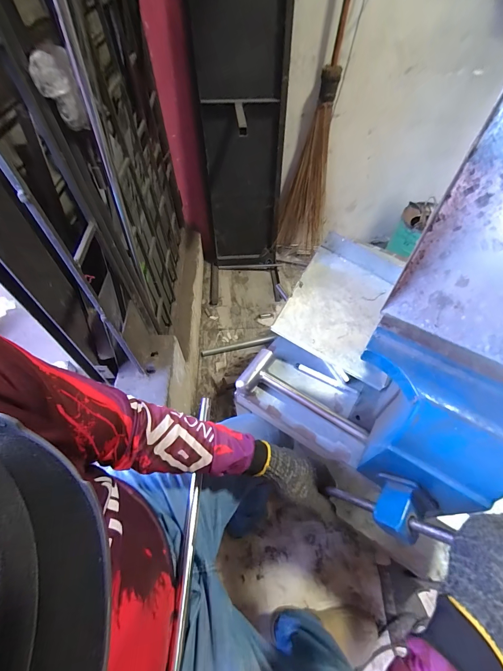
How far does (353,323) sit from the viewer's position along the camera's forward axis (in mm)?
623

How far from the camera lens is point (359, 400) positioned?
557 millimetres

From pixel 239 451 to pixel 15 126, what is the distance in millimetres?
663

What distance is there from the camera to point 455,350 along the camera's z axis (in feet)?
1.07

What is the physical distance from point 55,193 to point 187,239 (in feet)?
2.43

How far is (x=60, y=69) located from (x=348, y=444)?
70.8cm

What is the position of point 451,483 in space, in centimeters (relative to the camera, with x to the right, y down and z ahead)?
(22.0, 16.3, 31.9)

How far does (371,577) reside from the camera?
79.5 cm

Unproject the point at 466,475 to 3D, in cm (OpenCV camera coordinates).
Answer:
(23.0, 14.9, 30.8)

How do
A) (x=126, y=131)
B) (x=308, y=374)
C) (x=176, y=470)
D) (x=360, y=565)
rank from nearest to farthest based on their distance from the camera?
(x=176, y=470) → (x=308, y=374) → (x=126, y=131) → (x=360, y=565)

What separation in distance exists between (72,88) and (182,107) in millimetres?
730

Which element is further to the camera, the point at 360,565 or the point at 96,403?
the point at 360,565

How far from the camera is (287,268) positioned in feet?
4.87

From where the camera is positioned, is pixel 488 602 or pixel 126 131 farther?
pixel 126 131

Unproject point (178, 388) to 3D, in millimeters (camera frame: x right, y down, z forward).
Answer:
(-212, 155, 842)

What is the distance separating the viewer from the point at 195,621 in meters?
0.40

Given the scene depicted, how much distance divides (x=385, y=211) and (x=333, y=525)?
135.6cm

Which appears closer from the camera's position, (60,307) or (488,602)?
(488,602)

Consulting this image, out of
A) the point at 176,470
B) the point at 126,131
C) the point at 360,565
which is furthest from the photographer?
the point at 360,565

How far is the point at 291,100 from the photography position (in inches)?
41.57

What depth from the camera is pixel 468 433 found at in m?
0.29

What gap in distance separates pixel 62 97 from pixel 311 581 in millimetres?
1164

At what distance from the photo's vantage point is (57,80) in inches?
15.46
